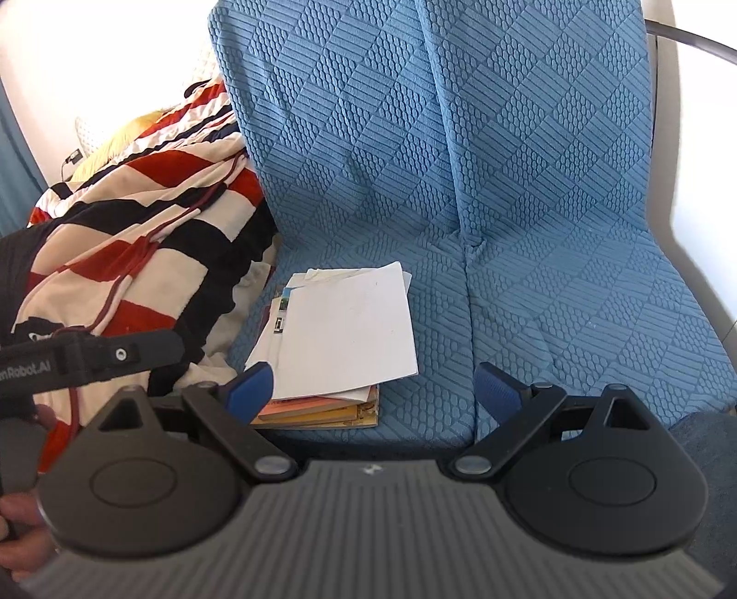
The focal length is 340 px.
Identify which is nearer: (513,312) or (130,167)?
(513,312)

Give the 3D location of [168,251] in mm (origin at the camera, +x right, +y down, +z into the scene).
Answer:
(-328, -56, 474)

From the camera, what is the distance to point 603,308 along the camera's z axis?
14.89 inches

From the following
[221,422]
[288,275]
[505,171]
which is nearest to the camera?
[221,422]

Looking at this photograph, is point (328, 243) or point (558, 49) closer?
point (558, 49)

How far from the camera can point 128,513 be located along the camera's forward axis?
0.036 metres

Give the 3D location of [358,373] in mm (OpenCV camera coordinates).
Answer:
(-17, 96, 368)

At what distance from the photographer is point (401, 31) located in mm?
390

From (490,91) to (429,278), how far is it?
0.958 ft

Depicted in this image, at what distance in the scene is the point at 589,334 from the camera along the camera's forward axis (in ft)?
1.179

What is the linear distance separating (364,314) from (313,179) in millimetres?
290

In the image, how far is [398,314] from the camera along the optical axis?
1.375ft

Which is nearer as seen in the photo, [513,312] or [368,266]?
[513,312]

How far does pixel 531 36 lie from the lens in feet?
1.109

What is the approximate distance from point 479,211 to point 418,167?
12.2 cm

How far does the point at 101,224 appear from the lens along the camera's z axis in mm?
475

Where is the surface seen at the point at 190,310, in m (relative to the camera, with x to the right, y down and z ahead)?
(-0.278, 0.037, 0.465)

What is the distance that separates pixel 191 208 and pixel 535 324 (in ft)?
1.920

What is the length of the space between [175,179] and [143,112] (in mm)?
1444

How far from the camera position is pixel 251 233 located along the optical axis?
624 mm

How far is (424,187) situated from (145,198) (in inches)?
21.02

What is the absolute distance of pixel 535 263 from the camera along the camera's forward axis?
47.2 cm

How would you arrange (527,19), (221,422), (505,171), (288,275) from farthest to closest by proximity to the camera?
(288,275), (505,171), (527,19), (221,422)
